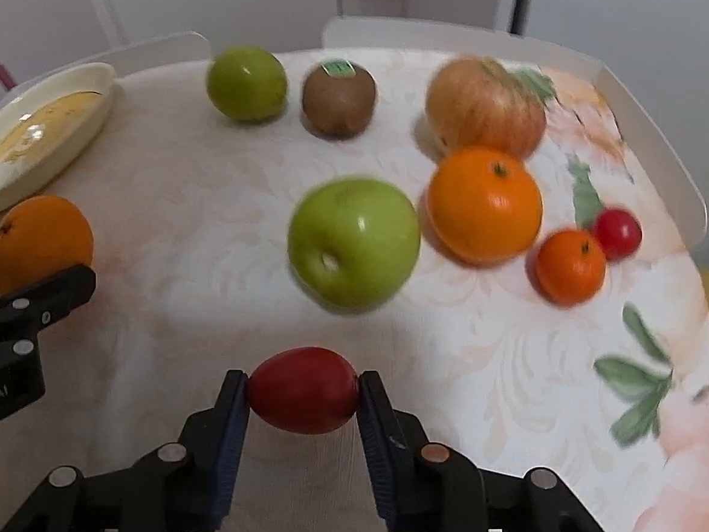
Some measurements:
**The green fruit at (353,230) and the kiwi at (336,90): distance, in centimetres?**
Straight line: 12 cm.

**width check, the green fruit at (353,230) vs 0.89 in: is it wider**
Yes

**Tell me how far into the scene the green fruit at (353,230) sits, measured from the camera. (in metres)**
0.13 m or so.

